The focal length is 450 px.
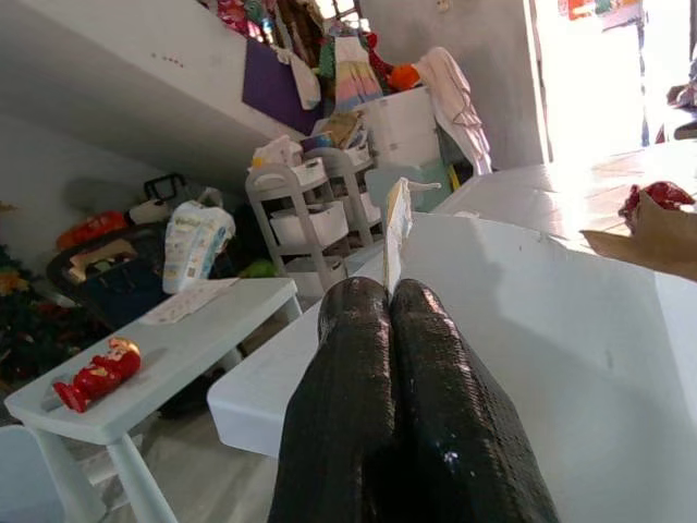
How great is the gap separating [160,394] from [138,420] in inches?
2.61

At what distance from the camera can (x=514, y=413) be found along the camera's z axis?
6.3 centimetres

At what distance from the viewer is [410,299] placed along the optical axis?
0.082 m

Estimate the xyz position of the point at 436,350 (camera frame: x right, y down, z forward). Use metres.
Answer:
(0.013, 0.013, 0.066)

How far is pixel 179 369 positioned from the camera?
103.5 cm

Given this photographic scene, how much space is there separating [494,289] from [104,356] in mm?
1125

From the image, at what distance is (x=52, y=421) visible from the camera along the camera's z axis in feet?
3.230

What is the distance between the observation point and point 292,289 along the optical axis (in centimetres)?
143.4

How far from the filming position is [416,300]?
8.1 centimetres

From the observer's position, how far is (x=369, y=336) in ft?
0.229

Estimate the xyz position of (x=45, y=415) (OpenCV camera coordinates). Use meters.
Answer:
(-0.700, 0.355, 1.010)

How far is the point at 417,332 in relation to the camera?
0.071m

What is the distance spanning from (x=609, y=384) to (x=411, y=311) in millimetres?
70

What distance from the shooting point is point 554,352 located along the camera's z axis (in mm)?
118

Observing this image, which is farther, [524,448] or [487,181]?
[487,181]

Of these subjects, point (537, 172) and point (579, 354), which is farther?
point (537, 172)

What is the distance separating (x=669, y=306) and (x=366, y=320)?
9.8cm

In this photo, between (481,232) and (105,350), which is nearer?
(481,232)

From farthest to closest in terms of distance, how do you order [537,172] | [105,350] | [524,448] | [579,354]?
[105,350]
[537,172]
[579,354]
[524,448]

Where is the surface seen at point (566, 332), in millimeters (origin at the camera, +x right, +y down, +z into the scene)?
(60, 20, 122)

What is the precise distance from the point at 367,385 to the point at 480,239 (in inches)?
3.82

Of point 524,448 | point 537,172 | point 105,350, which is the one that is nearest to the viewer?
point 524,448
